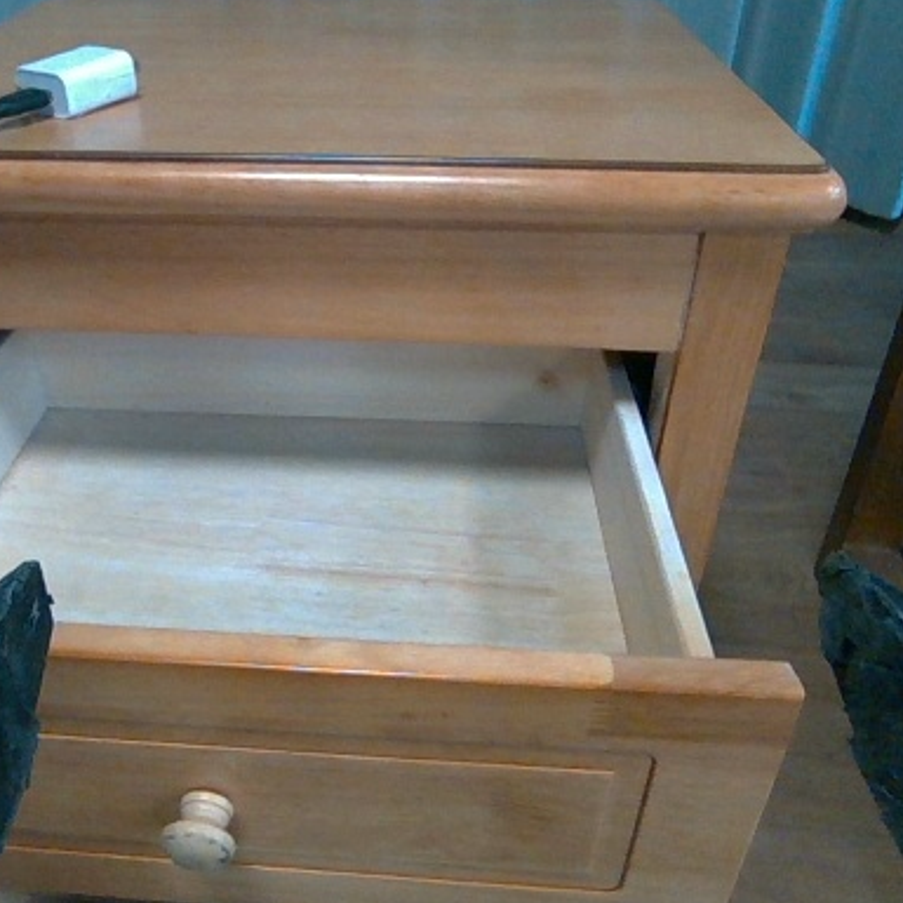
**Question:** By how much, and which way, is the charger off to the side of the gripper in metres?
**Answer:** Left 0.136 metres

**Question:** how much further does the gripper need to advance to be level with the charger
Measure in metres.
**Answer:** 0.382 metres

